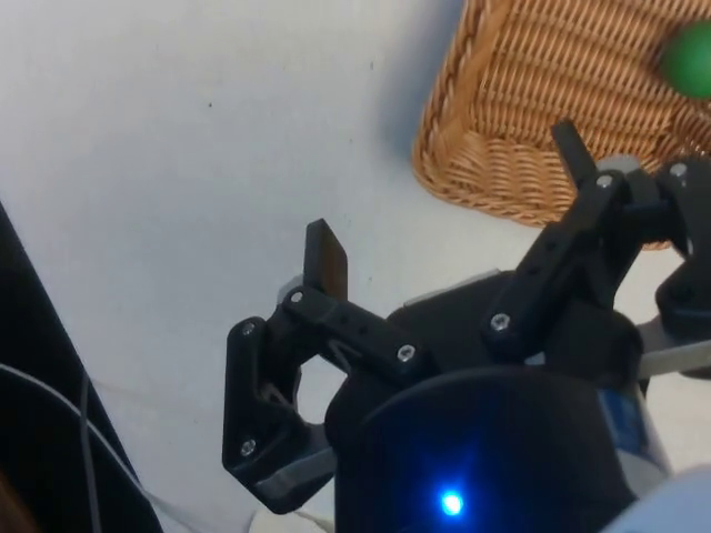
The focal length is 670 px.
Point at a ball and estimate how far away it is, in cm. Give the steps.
Location: (691, 53)
Edges: (686, 27), (686, 96)
Apparent size = 96 - 27 = 69 px
True size ~ 3.8 cm
Depth = focal length * true size / apparent size = 670 * 3.8 / 69 = 36.9 cm
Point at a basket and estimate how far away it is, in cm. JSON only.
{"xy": [533, 111], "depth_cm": 43.9}
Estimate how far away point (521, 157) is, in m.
0.451
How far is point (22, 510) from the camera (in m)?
0.932
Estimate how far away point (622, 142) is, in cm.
45.1
